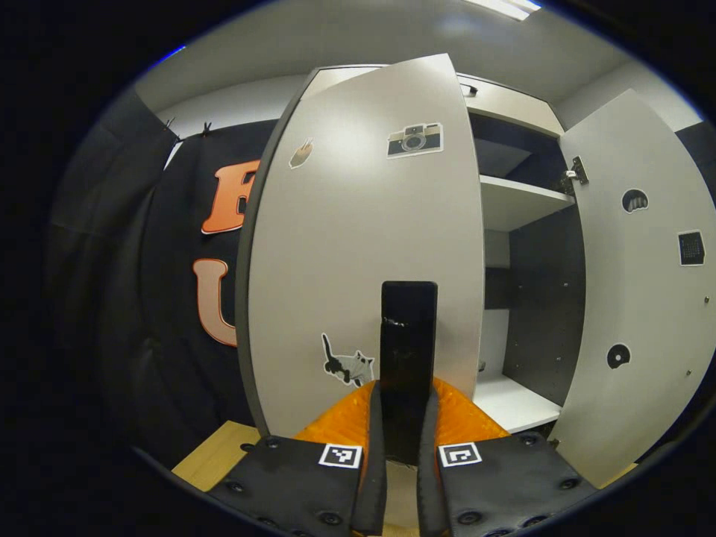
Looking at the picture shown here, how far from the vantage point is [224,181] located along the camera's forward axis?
0.205m

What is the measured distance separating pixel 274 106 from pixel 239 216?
6.65 inches

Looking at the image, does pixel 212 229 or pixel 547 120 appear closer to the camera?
pixel 547 120

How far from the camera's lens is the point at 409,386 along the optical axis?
0.348 ft

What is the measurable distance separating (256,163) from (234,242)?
9.1 cm

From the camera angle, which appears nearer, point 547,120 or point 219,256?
point 547,120

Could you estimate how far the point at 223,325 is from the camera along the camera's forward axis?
0.192 meters

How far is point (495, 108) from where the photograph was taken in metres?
0.095

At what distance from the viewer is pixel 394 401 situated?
0.346 feet

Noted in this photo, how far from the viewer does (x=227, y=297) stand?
0.633ft

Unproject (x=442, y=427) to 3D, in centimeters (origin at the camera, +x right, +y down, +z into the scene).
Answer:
(3.1, 7.4, 7.2)

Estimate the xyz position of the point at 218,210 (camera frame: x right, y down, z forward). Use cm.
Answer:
(-14.1, -6.4, 20.2)

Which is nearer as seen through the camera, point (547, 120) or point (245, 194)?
point (547, 120)

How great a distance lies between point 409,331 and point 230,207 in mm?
202

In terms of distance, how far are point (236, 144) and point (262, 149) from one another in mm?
44

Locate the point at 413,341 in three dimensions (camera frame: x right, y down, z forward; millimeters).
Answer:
(26, 41, 109)

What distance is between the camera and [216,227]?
20.0 cm

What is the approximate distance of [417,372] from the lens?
4.22 inches

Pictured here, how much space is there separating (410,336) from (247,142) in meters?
0.264

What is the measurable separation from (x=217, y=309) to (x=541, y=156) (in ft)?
1.001

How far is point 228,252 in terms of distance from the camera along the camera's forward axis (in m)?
0.195
